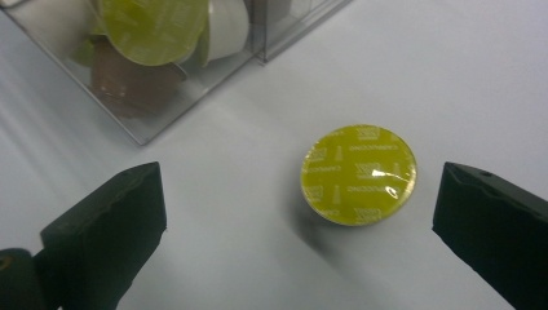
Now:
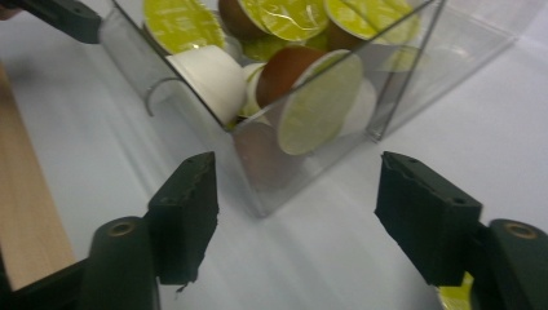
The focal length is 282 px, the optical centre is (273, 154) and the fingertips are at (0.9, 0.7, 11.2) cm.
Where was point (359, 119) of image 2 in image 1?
[231, 37]
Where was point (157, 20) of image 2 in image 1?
out of view
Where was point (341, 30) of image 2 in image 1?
out of view
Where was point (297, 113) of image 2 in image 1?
[122, 6]
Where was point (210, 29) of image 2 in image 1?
out of view
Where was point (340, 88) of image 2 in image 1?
out of view
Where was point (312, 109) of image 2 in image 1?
[141, 4]
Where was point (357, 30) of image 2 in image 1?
out of view
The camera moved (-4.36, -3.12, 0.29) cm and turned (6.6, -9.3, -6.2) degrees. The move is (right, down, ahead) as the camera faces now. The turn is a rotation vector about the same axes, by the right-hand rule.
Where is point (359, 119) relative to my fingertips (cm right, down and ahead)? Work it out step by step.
Match in image 1: (231, 37)
Lens distortion: small
Without the rotation = (231, 37) rotated by (-6.6, 9.3, 6.2) degrees = (288, 73)
Disparity in x = 288 - 359 = -71 px
Pixels from centre = 288 - 273 = 15 px
Depth = (focal length * move right - pixels from centre * move ahead) / disparity = (282 * (-4.36) - 15 * 0.29) / (-71) = (-1229.52 - 4.35) / (-71) = -1233.87 / (-71) = 17.4 cm
Right of the camera = (x - centre x) * depth / focal length = (359 - 273) * 17.4 / 282 = 5.3 cm
Down from the camera = (y - centre y) * depth / focal length = (119 - 154) * 17.4 / 282 = -2.2 cm
Offset = (right, down, depth) - fingertips = (5.3, -2.2, 17.4) - (0.9, 0.7, 11.2) = (4.4, -2.9, 6.2) cm
Would the fingertips close on that exact spot? no
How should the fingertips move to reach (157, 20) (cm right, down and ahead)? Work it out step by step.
Match in image 1: out of view, so can't triangulate
Estimated depth ~ 15.7 cm
Right of the camera = (x - centre x) * depth / focal length = (157 - 273) * 15.7 / 282 = -6.5 cm
Down from the camera = (y - centre y) * depth / focal length = (20 - 154) * 15.7 / 282 = -7.5 cm
Offset = (right, down, depth) - fingertips = (-6.5, -7.5, 15.7) - (0.9, 0.7, 11.2) = (-7.4, -8.2, 4.5) cm
Would the fingertips close on that exact spot? no
